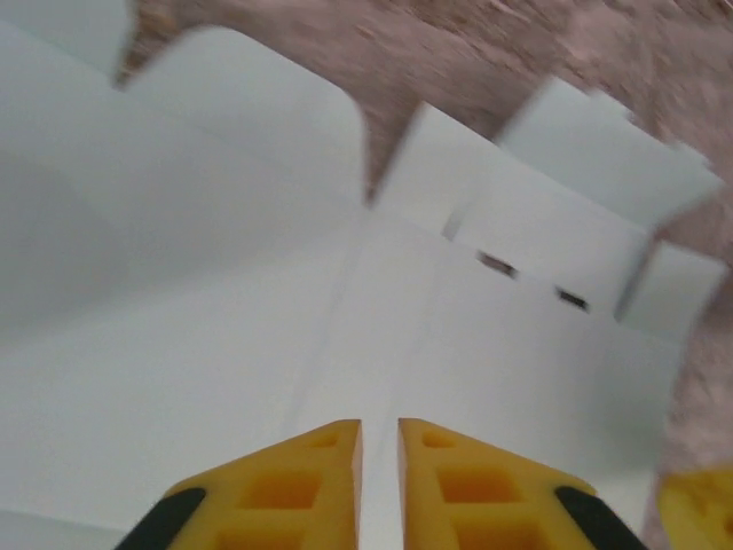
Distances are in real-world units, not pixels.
**Measure how far point 166,311 and point 687,68 are from each other.**
31.6 cm

**Measure how far point 65,454 and point 298,287 are from each other.**
9.6 cm

**Measure how far point 392,32 and point 604,206 are from each other.**
14.1 cm

**Report the depth value at point 467,30.**
21.2 cm

